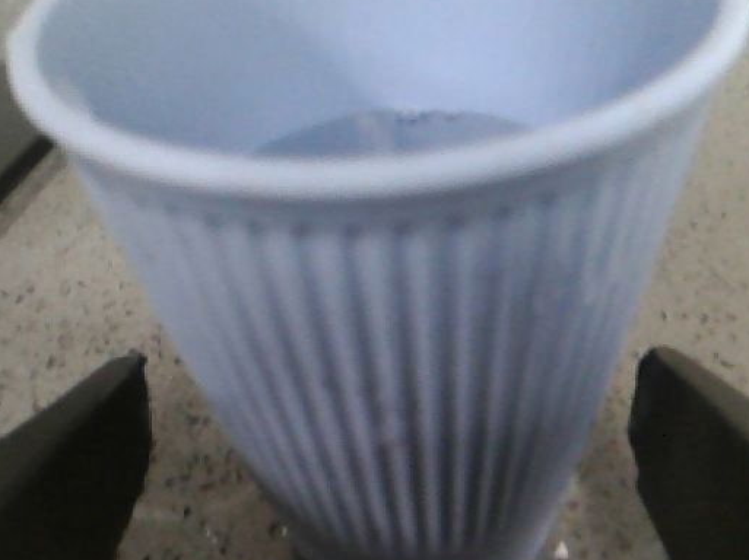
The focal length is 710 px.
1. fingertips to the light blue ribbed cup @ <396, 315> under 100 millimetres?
yes
